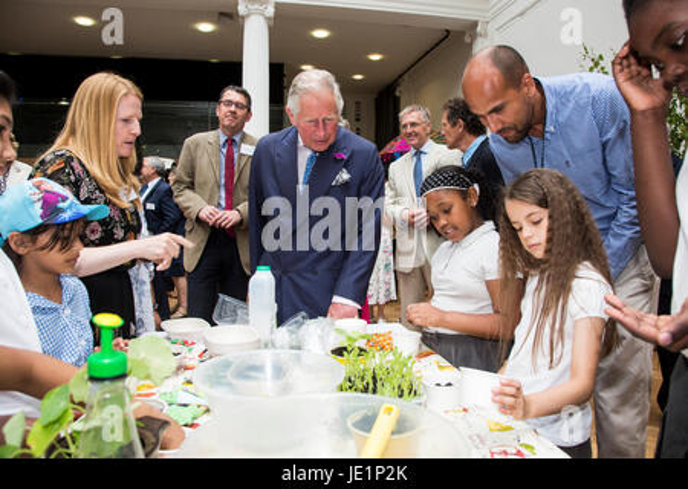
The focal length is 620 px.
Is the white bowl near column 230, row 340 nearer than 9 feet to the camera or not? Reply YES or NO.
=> YES
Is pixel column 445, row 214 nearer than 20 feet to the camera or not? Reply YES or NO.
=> YES
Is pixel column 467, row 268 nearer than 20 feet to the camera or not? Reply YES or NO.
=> YES
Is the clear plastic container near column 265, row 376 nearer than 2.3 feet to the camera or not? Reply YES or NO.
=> NO
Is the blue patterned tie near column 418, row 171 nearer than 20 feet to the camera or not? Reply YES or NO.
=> YES
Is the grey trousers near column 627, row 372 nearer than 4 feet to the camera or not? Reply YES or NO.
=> NO
